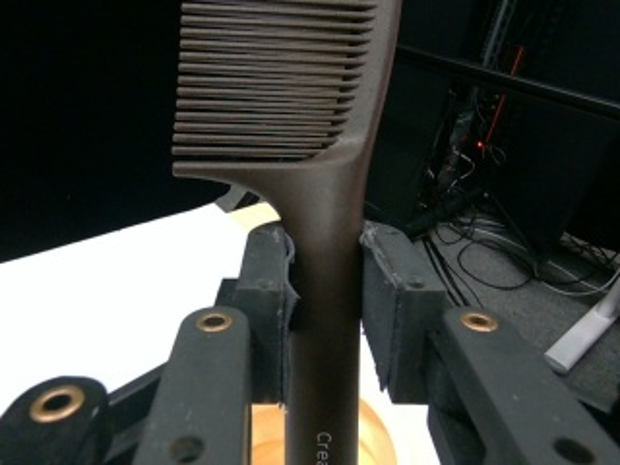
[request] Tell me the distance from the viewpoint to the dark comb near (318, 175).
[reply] around 8.1 cm
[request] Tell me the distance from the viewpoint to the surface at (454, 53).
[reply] around 134.9 cm
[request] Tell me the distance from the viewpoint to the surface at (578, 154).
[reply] around 136.2 cm
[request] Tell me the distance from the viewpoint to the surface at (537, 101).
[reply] around 85.7 cm
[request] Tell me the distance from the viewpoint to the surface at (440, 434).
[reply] around 6.9 cm
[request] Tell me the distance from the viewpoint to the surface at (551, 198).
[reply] around 148.8 cm
